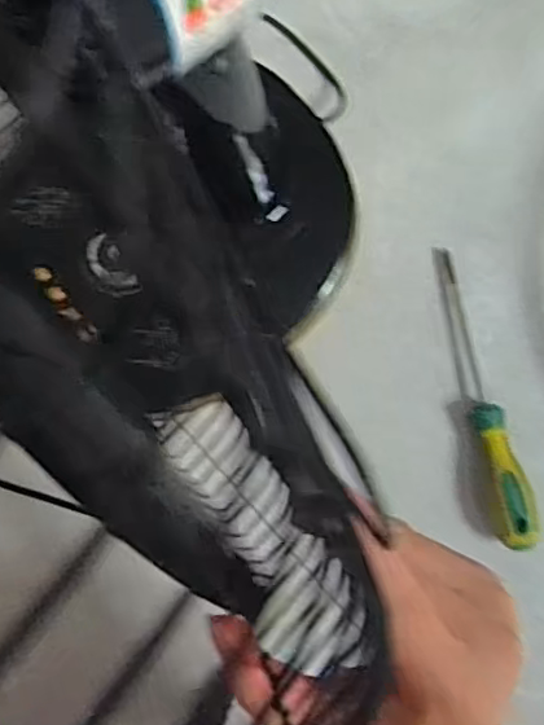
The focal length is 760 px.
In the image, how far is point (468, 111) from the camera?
601 mm

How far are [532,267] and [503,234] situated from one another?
1.47 inches

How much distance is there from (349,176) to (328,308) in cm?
10.7

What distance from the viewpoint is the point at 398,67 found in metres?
0.60

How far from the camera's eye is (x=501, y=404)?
0.60 m

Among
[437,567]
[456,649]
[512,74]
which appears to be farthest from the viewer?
[512,74]

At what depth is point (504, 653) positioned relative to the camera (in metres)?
0.23

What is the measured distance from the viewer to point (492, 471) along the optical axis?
592 millimetres

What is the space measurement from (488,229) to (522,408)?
0.14 m

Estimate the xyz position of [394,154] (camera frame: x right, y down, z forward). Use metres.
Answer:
(0.098, -0.167, 0.607)

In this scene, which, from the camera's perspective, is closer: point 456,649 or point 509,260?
point 456,649

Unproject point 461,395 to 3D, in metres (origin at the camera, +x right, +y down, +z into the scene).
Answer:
(0.152, 0.026, 0.615)

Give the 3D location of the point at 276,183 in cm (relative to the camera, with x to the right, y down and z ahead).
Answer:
(0.4, -13.4, 56.4)

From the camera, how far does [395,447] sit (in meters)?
0.61

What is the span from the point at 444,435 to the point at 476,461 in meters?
0.03

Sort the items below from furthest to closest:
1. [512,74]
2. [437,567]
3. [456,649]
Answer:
[512,74] → [437,567] → [456,649]

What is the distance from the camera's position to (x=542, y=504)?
605 millimetres

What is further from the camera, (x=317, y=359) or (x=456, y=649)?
(x=317, y=359)

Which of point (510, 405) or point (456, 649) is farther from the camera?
point (510, 405)

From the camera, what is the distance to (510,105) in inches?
23.62

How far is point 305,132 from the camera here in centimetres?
57.3

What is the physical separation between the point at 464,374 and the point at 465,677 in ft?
1.35

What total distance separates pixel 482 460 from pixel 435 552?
1.157ft
